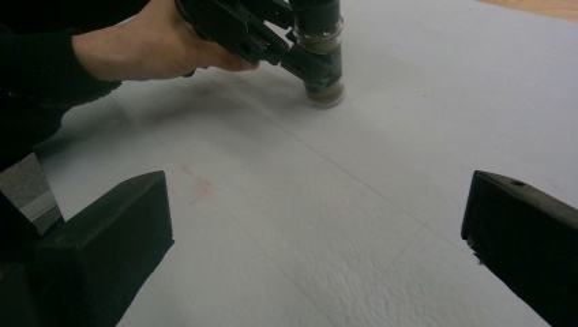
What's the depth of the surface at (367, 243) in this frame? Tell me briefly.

Its depth is about 20.9 cm.

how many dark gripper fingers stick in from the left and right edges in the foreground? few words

two, one per side

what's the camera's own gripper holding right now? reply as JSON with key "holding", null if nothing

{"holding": null}

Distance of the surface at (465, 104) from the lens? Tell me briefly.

It's roughly 27.0 cm from the lens.

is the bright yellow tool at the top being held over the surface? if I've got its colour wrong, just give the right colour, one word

Black

